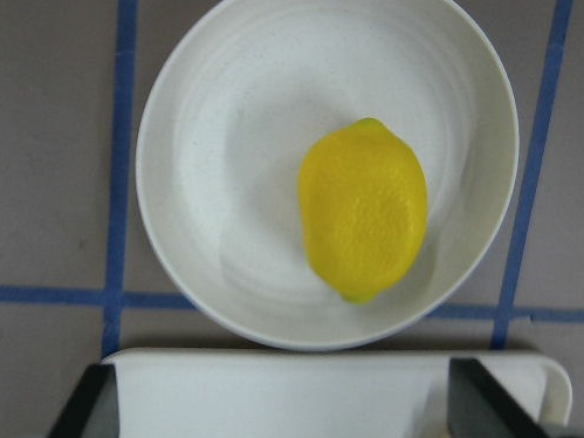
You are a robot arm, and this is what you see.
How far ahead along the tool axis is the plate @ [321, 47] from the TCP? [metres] 0.136
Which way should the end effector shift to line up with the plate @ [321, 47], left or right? right
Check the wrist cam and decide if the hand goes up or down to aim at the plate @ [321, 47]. up
